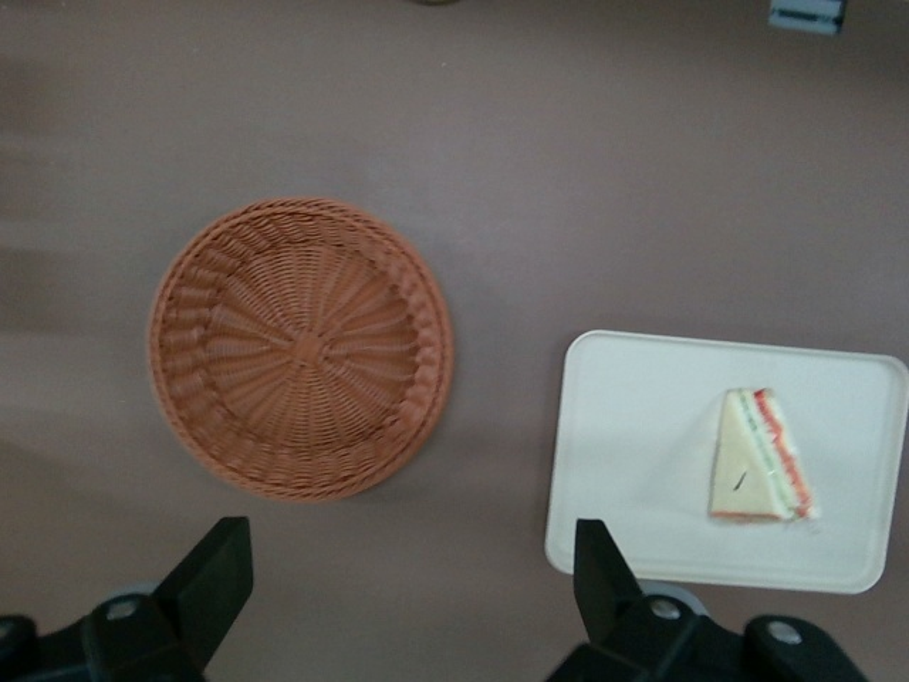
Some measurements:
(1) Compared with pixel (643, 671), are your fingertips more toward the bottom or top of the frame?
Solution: The fingertips are nearer the top of the frame than pixel (643, 671).
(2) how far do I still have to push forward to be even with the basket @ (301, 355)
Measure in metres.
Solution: 0.406 m more.
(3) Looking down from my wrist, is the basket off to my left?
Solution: Yes.
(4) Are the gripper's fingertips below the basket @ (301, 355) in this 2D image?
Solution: Yes.
